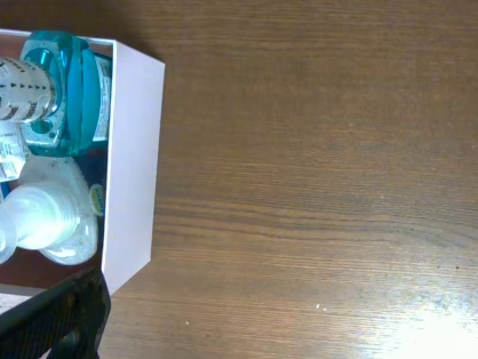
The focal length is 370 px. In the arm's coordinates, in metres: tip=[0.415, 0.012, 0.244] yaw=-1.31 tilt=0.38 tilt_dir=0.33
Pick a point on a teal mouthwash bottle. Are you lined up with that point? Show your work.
Teal mouthwash bottle: at (44, 90)
Going straight down, the gripper lands at: (294, 176)
Gap right in the image ~ -0.139 m
Gap up in the image ~ 0.062 m
Image right, in the arm's axes = (cos(yaw), sin(yaw)) = (cos(-1.31), sin(-1.31)) = (0.258, -0.966)
Image up, in the arm's axes = (-sin(yaw), cos(yaw)) = (0.966, 0.258)
Move = gap right * image right + gap up * image up = -0.139 * (0.258, -0.966) + 0.062 * (0.966, 0.258) = (0.024, 0.150) m
Goal = tip + move = (0.415, 0.012) + (0.024, 0.150) = (0.439, 0.162) m
Length of the move = sqrt(0.024**2 + 0.150**2) = 0.152 m
Lined up (within 0.02 m)? 0.152 >= 0.02, so no
